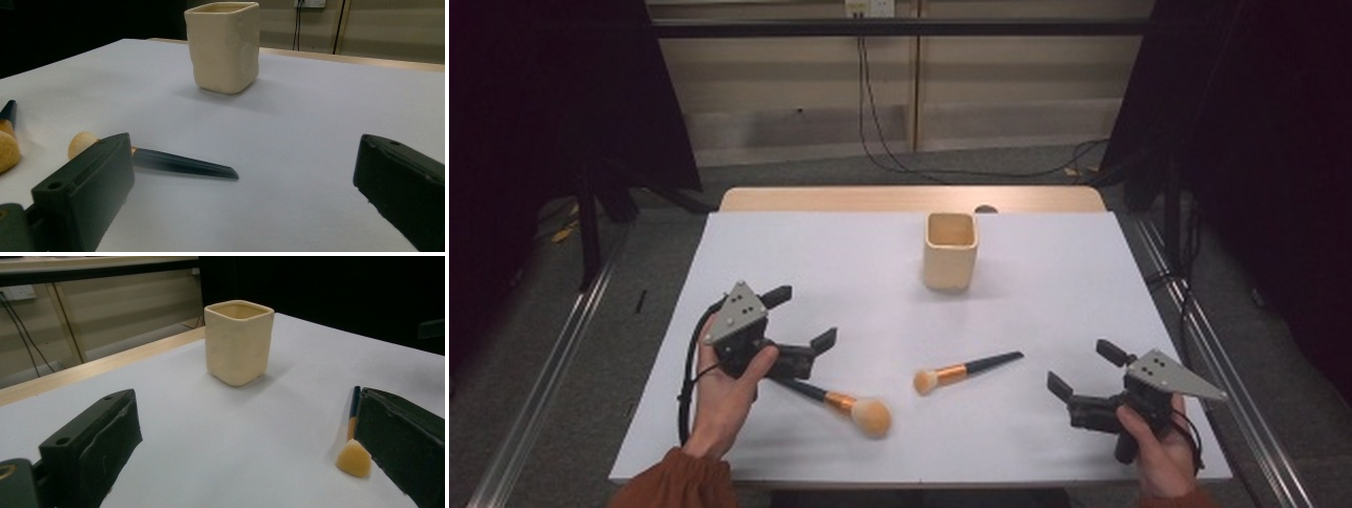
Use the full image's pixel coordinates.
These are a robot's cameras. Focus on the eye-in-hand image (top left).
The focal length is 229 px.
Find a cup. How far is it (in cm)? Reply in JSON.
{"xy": [224, 45], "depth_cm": 28.0}
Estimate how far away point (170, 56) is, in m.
0.494
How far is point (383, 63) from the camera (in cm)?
42.4
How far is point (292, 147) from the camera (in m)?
0.225
